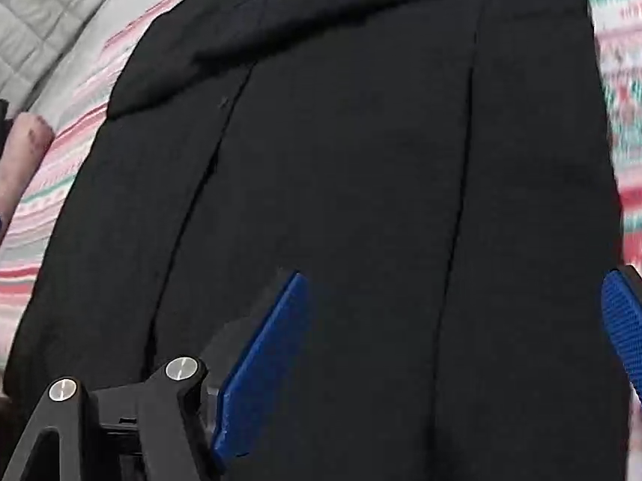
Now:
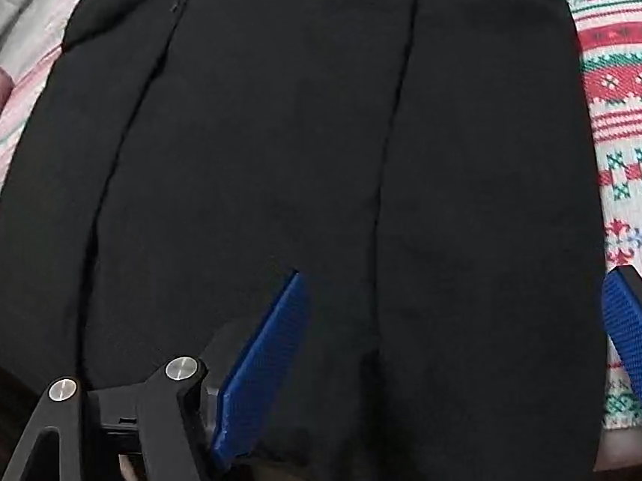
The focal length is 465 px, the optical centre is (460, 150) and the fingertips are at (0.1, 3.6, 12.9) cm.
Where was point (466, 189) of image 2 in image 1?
[514, 352]
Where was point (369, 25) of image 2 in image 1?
[422, 173]
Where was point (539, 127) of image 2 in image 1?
[580, 295]
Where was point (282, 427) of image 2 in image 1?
out of view
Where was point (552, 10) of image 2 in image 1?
[597, 169]
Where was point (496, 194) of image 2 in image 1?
[540, 357]
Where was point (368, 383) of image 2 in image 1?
out of view
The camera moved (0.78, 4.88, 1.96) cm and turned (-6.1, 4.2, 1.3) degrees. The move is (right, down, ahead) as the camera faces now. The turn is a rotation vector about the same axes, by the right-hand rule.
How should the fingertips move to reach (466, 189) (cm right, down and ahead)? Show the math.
Same point in image 1: (514, 352)
Lens distortion: too large to triangulate
Estimated depth ≈ 17.0 cm
Right of the camera = (x − centre x) × depth ÷ focal length = (466 − 460) × 17.0 ÷ 465 = 0.2 cm
Down from the camera = (y − centre y) × depth ÷ focal length = (189 − 150) × 17.0 ÷ 465 = 1.4 cm
Offset = (right, down, depth) − fingertips = (0.2, 1.4, 17.0) − (0.1, 3.6, 12.9) = (0.1, -2.2, 4.1) cm
Between the fingers? no
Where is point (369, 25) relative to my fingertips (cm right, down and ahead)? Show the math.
Same point in image 1: (422, 173)
Lens distortion: small
With the camera's turn undone = (422, 173) rotated by (6.1, -4.2, -1.3) degrees = (387, 125)
Parallax in y = 125 − 25 = 100 px
Pixels from centre = 125 − 150 = -25 px
Depth = (focal length × move down − pixels from centre × move ahead) ÷ parallax = (465 × 4.88 − (-25) × 1.96) ÷ 100 = (2269.2 − (-49)) ÷ 100 = 2318.2 ÷ 100 = 23.2 cm
Right of the camera ≈ -4.7 cm
Down from the camera ≈ -6.5 cm
Offset = (right, down, depth) − fingertips = (-4.7, -6.5, 23.2) − (0.1, 3.6, 12.9) = (-4.8, -10.1, 10.3) cm
Between the fingers? no
